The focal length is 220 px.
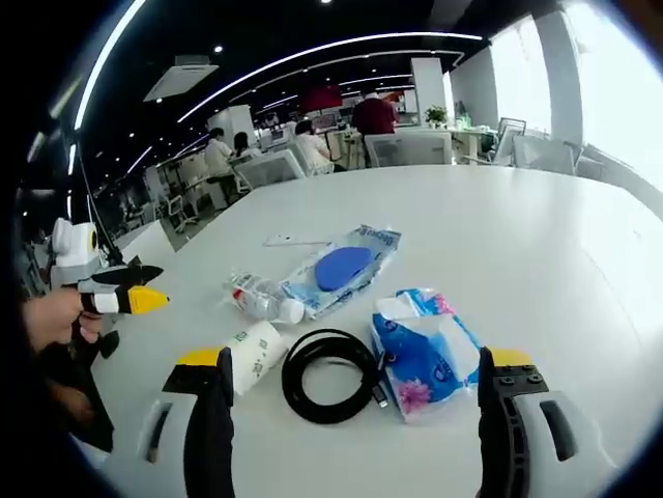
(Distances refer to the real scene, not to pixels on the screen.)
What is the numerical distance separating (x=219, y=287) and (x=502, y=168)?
3.640 feet

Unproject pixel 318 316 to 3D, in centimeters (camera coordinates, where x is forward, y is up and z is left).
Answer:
(30.7, -9.2, 4.2)

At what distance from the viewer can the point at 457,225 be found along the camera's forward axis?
0.436 metres

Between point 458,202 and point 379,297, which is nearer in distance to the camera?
point 379,297

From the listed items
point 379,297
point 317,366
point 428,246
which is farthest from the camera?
point 428,246

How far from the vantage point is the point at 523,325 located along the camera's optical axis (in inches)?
8.36

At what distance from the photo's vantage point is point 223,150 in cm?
237.9

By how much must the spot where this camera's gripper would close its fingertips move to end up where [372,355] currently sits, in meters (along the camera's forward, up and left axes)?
(0.104, -0.062, -0.017)

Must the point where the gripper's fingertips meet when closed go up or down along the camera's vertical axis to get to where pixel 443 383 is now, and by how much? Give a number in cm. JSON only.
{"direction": "down", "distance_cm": 6.5}

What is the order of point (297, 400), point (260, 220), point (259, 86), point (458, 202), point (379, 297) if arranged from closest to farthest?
point (297, 400) → point (379, 297) → point (458, 202) → point (260, 220) → point (259, 86)

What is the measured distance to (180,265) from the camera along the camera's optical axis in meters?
0.561

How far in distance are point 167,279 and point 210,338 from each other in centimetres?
38.8

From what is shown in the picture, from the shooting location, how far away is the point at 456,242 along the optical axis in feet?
1.275

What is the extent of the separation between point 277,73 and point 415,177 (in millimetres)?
4326

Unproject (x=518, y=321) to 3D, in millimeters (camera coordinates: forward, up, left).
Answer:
(221, -92, -232)

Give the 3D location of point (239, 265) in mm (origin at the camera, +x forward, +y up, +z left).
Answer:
(477, -28, 257)

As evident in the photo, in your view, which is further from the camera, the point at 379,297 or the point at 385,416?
the point at 379,297

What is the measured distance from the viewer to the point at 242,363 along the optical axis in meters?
0.197

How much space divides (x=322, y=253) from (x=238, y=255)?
248 mm

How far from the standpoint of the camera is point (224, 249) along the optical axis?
1.865ft

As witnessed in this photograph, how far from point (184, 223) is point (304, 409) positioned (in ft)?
14.198

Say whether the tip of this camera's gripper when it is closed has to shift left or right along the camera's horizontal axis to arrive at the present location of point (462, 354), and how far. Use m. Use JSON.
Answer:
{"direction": "right", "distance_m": 0.087}

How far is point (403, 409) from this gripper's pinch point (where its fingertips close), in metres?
0.113

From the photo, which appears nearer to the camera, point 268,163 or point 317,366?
point 317,366

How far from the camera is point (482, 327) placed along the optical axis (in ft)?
0.766

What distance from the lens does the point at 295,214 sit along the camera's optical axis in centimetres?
66.1

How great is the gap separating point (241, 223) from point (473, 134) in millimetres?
2680
